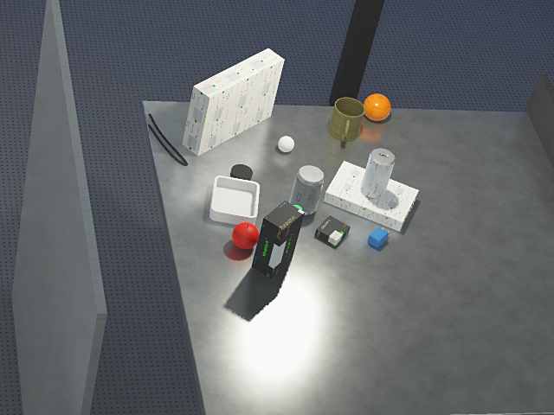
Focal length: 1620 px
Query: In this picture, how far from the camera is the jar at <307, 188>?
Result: That's 4.08 m.
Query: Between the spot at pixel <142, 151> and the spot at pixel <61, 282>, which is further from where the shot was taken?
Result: The spot at pixel <142, 151> sits farther back.
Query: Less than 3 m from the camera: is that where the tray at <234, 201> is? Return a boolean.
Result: false
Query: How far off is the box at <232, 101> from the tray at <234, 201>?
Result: Just about 0.27 m.
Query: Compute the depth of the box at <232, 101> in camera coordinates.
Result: Around 4.21 m.
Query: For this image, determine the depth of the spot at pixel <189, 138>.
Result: I'd say 4.23 m.
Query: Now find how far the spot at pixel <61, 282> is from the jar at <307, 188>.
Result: 0.69 m
